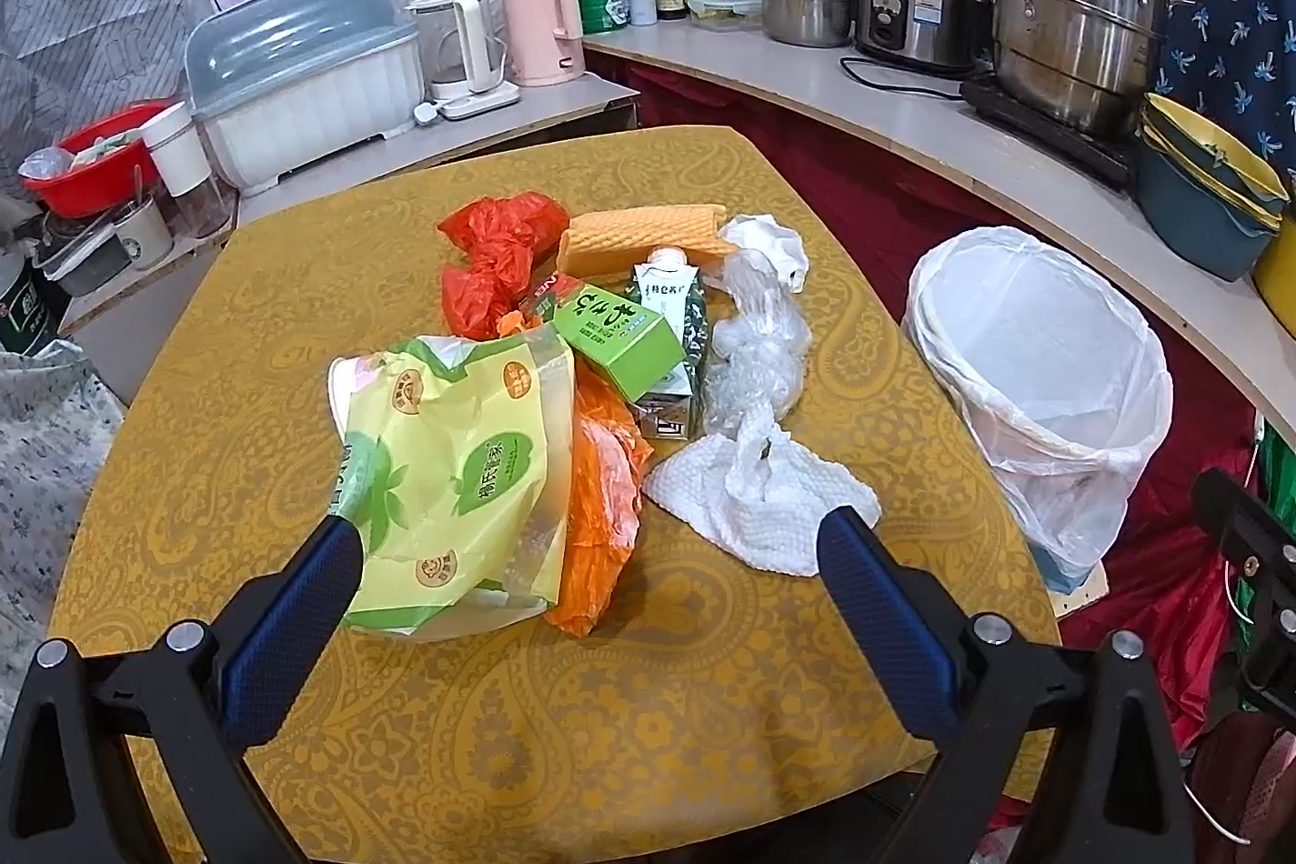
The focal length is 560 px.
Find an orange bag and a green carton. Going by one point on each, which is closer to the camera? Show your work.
Orange bag: pixel (597, 516), depth ≈ 23.0 cm
Green carton: pixel (620, 334), depth ≈ 28.3 cm
Depths: 23.0 < 28.3
Closer to the camera: orange bag
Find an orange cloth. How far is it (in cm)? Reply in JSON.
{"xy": [643, 234], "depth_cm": 36.7}
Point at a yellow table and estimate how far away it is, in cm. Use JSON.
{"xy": [402, 743], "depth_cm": 21.1}
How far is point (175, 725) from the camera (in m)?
0.04
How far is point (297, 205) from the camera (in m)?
0.68
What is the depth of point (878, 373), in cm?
33.9
